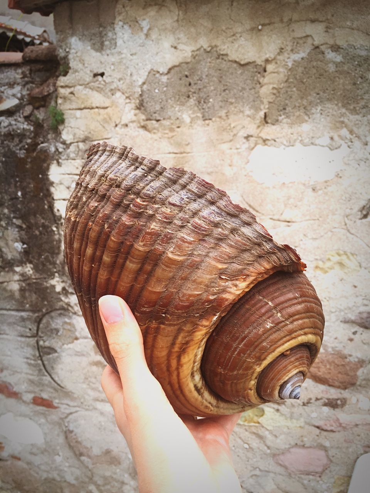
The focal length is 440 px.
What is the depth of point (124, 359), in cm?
26.3
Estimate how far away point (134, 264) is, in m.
0.261
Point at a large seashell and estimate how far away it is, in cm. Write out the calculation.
Pixel: (190, 284)
Edge pixels: (82, 169), (299, 392)
Span in pixels = √((299 − 82)² + (392 − 169)²) = 311 px
Real span ≈ 19.0 cm
Distance from the camera = focal length × real span / span in pixels = 440 × 19.0 / 311 = 26.9 cm
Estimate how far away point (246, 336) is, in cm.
26.6
